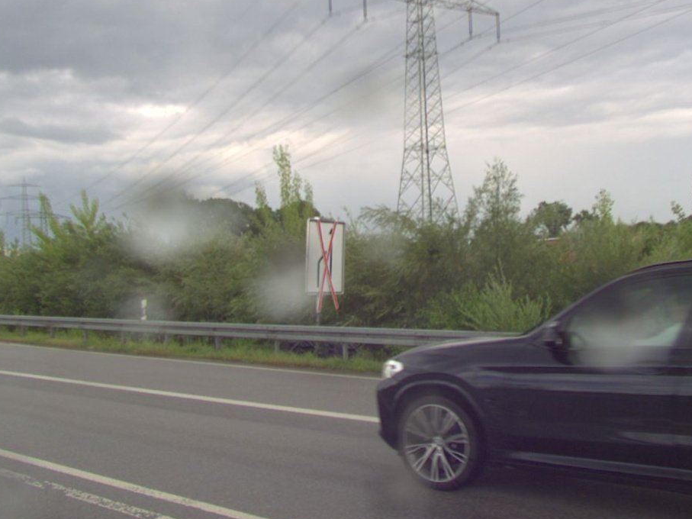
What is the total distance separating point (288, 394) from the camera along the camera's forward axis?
11244 mm

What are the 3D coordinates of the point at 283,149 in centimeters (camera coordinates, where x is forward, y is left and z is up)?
(2231, 183, 311)

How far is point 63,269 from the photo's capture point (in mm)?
30262

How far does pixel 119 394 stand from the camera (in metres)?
11.5

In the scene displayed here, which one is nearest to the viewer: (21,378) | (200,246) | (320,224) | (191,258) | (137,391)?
(137,391)

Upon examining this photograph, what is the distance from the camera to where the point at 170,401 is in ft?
35.5

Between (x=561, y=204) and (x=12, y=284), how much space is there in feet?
79.0

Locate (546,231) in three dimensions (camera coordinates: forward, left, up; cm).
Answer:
(1960, -515, 70)

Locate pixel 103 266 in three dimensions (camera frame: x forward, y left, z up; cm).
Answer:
(3110, 993, -31)

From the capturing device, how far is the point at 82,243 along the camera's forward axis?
30.0 metres

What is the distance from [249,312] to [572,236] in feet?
27.4

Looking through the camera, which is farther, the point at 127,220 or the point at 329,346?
the point at 127,220

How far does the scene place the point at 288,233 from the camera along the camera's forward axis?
22.3m

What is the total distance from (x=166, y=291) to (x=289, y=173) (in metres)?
7.19

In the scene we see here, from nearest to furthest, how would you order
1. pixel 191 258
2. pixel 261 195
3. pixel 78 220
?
pixel 261 195
pixel 191 258
pixel 78 220

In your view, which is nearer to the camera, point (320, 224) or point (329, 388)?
point (329, 388)

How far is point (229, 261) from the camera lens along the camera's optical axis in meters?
24.6

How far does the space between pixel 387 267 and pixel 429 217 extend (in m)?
2.47

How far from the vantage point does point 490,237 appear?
67.4 feet

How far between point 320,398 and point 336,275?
20.9ft

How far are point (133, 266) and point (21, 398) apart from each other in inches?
732

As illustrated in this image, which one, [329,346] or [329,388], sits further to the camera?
[329,346]

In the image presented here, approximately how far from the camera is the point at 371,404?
1050cm
